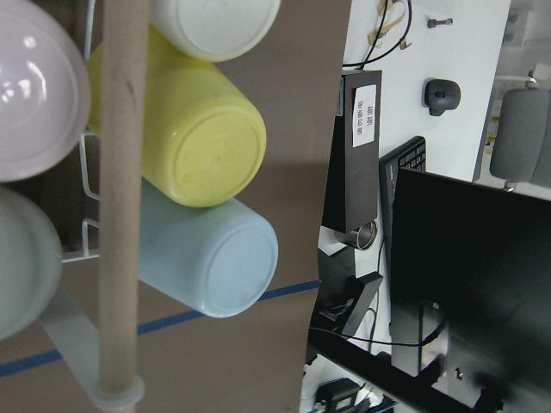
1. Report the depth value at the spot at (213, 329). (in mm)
around 413 millimeters
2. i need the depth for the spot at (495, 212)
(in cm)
around 43 centimeters
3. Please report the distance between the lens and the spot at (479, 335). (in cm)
around 49 centimeters
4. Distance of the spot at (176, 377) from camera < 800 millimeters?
yes
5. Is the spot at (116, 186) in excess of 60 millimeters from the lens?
yes
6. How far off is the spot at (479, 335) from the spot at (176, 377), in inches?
around 14 inches
